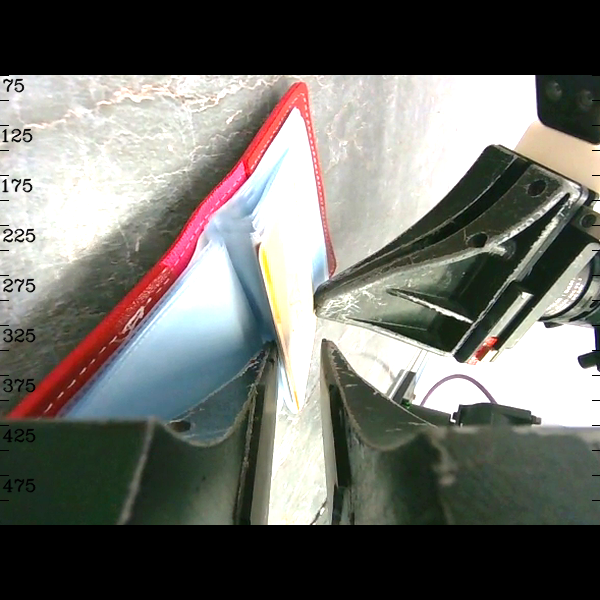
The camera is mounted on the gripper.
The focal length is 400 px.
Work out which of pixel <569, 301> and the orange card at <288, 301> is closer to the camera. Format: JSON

{"value": "orange card at <288, 301>"}

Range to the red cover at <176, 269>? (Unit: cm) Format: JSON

{"value_cm": 11.3}

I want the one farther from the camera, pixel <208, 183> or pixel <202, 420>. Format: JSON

{"value": "pixel <208, 183>"}

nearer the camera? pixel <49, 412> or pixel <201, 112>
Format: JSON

{"value": "pixel <49, 412>"}

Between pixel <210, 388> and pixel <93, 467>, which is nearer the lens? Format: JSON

{"value": "pixel <93, 467>"}

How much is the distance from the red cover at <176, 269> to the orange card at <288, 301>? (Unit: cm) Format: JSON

{"value_cm": 4.8}

